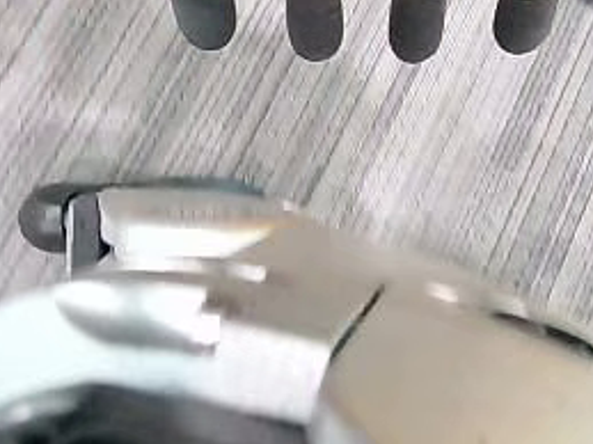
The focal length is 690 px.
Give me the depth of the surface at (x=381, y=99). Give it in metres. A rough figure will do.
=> 0.60
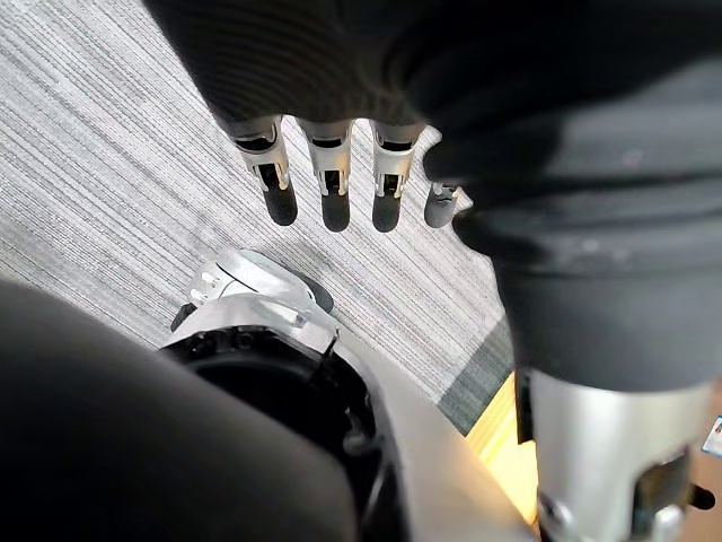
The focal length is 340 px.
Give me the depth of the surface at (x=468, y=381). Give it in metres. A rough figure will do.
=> 0.74
